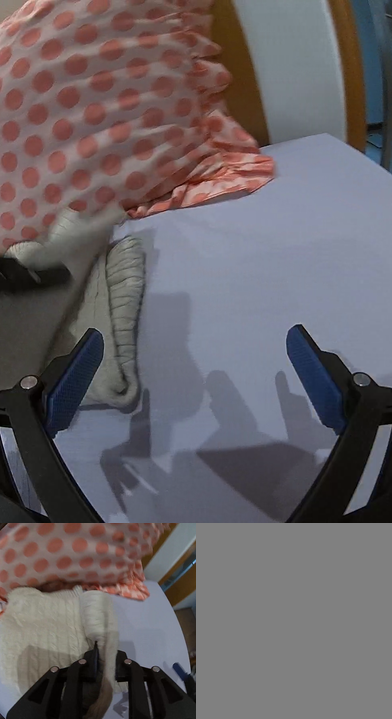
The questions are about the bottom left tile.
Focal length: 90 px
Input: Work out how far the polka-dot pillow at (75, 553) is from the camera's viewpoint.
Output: The depth is 5.2 in.
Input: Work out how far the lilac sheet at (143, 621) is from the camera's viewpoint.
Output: The depth is 9.6 in.
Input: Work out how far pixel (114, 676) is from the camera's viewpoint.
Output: The depth is 3.0 in.
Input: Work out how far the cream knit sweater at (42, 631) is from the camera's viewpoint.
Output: The depth is 4.8 in.
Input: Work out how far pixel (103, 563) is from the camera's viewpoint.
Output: The depth is 6.9 in.
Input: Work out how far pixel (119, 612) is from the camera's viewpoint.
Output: The depth is 9.1 in.
